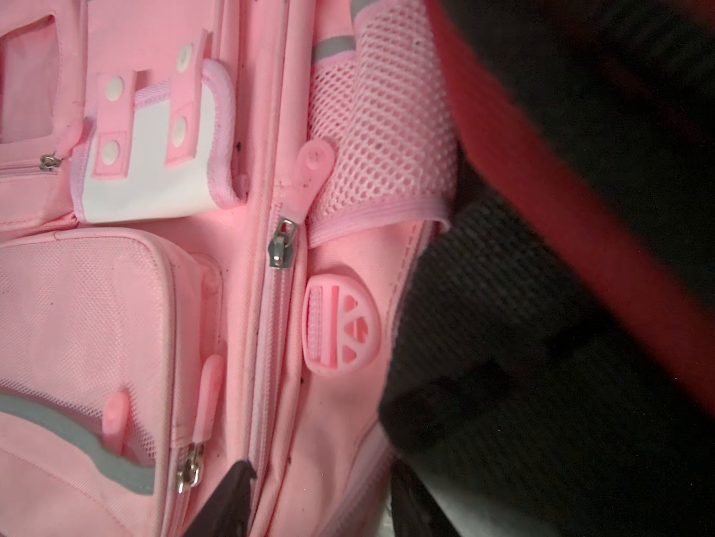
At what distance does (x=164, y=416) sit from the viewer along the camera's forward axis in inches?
4.29

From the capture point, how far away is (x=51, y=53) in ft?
0.594

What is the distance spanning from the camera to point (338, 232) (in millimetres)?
101

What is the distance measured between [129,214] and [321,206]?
0.102 m

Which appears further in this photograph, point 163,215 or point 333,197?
point 163,215

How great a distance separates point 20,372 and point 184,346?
0.413ft

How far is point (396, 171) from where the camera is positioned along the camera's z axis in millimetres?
94

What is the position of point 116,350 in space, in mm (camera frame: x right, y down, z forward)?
(-108, 34, 122)

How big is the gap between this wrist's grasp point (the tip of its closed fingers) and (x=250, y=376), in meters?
0.035

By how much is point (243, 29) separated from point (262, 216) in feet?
0.257

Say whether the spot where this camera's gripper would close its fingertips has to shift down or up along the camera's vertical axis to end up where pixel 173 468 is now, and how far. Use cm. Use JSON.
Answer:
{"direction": "down", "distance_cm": 2.2}

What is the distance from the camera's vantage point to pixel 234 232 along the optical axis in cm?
12.5

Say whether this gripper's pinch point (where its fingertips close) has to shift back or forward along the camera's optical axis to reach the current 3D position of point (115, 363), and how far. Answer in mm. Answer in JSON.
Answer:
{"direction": "forward", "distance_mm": 29}

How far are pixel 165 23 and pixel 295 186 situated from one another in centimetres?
12.1

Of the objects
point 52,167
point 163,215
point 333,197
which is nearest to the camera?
point 333,197

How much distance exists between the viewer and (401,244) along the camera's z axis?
9.9cm

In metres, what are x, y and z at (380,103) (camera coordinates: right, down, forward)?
(0.007, -0.048, 0.097)

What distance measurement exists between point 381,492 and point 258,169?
0.373 ft

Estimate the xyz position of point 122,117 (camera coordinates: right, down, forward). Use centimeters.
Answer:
(-11.7, -7.1, 13.8)

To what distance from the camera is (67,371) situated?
134 mm

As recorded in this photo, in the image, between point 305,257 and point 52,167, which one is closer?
point 305,257

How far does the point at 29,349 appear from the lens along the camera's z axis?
0.480 ft

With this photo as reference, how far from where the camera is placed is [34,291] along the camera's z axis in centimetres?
14.8

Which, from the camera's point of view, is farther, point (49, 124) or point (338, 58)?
point (49, 124)

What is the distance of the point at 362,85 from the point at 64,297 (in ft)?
0.565

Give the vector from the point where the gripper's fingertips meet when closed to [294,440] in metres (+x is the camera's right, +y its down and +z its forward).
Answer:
(-0.013, 0.007, 0.014)

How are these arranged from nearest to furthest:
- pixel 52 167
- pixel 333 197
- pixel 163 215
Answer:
pixel 333 197 < pixel 163 215 < pixel 52 167
